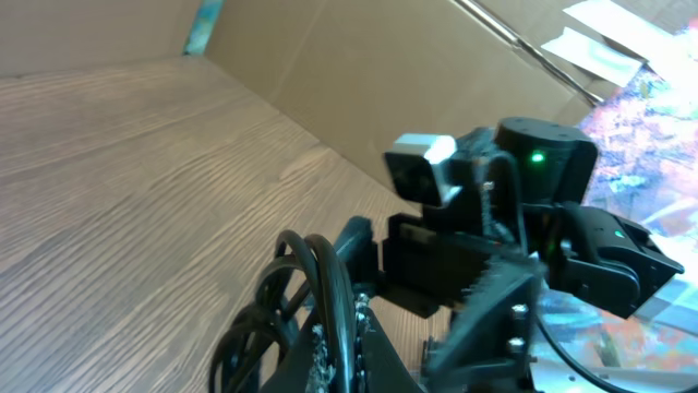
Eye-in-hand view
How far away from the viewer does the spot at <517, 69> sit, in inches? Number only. 28.7
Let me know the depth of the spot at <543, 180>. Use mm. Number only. 260
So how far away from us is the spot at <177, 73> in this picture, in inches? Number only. 30.1
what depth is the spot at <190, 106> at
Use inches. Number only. 27.6
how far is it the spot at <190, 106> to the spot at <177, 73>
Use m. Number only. 0.123
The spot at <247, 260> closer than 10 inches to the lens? No
